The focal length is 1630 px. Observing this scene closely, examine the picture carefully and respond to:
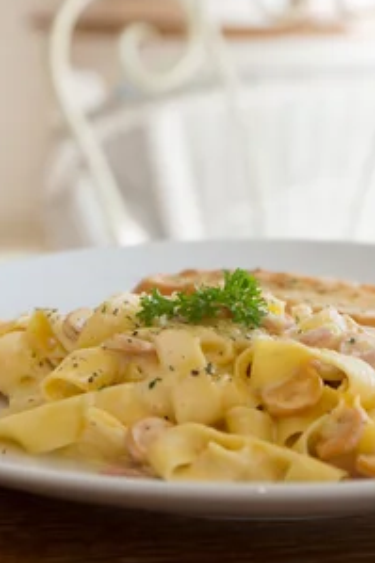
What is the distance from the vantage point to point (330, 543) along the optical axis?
0.72 m

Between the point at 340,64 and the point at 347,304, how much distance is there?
6.34 ft

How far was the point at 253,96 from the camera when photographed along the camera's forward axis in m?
2.19

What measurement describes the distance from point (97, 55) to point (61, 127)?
215 millimetres

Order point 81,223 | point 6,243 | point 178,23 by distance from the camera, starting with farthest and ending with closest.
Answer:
point 6,243 → point 178,23 → point 81,223

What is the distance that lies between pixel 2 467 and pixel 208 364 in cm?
12

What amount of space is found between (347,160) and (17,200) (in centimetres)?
253

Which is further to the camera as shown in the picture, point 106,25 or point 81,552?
point 106,25

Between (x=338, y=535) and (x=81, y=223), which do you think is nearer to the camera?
(x=338, y=535)

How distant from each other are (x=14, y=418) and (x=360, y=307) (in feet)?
0.85

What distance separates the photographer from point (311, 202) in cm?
231

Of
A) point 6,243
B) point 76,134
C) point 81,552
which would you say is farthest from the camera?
point 6,243

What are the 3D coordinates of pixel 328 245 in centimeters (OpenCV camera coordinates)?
(10, -3, 115)

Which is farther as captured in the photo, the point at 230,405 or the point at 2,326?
the point at 2,326

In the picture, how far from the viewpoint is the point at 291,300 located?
93cm

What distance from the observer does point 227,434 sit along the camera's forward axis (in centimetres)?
73

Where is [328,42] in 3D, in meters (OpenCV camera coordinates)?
(0.25, -0.43, 2.90)

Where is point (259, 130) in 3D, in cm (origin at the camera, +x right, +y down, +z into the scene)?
(10, -21, 223)

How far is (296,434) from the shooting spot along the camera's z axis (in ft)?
2.42

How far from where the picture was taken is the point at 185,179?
7.43ft

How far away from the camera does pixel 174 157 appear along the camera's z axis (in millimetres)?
2231

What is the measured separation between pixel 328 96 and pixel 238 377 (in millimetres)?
1610

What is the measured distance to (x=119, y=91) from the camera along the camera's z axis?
9.58 ft
